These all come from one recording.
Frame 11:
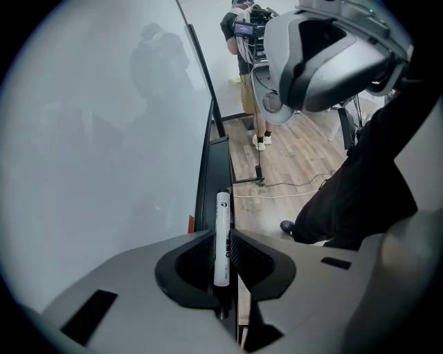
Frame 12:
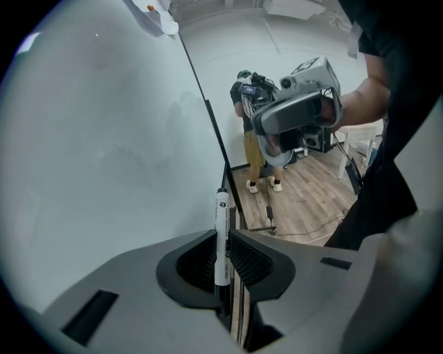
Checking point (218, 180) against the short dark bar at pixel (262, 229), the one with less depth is point (218, 180).
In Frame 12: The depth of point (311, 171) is 47.0 inches.
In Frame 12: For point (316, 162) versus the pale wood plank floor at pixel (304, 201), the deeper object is point (316, 162).
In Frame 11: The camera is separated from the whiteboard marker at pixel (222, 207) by 4.6 inches.
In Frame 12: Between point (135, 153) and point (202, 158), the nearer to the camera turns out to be point (135, 153).
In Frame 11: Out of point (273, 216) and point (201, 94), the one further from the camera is point (273, 216).
